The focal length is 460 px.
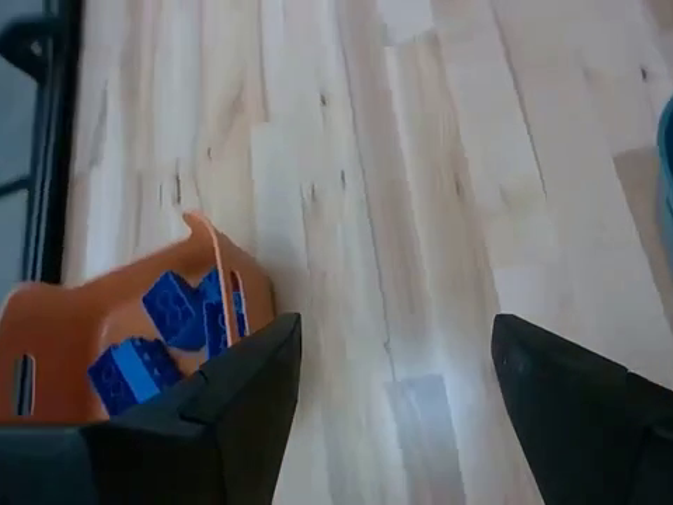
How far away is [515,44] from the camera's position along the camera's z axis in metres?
0.327

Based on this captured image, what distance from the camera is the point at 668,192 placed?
0.198 m

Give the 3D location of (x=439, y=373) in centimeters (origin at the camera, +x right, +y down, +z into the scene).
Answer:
(6.7, 7.9, 29.0)

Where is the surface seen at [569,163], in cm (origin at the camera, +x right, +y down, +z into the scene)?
(15.3, -5.8, 28.9)

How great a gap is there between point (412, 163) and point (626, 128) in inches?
5.54

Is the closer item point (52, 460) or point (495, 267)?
point (52, 460)

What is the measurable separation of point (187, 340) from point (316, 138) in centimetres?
18.8

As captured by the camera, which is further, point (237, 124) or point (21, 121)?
point (21, 121)

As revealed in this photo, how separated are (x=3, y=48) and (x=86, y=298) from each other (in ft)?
1.249

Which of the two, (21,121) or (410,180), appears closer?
(410,180)

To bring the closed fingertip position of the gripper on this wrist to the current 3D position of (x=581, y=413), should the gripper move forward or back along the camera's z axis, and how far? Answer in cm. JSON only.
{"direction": "back", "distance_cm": 3.9}

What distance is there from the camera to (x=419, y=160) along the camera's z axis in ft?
1.097

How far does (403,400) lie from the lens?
29.5 centimetres

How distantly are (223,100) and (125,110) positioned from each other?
0.130m

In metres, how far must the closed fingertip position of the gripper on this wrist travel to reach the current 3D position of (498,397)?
0.196

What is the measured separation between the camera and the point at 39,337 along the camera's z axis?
373mm

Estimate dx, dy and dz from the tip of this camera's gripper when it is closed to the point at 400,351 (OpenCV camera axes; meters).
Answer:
(0.027, 0.047, 0.196)

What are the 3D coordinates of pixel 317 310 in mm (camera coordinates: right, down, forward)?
(-14, 43, 339)

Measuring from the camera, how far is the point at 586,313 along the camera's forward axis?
0.263 meters

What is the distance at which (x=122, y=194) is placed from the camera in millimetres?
461

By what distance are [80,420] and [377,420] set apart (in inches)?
9.91

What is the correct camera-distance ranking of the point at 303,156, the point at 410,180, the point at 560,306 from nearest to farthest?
1. the point at 560,306
2. the point at 410,180
3. the point at 303,156

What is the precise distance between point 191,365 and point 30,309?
0.135 metres

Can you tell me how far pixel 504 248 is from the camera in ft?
0.960

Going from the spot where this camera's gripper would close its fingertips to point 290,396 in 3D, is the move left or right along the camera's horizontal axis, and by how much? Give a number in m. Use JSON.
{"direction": "left", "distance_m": 0.025}

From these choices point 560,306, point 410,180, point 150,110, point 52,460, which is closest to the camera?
point 52,460

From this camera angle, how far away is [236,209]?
0.396 metres
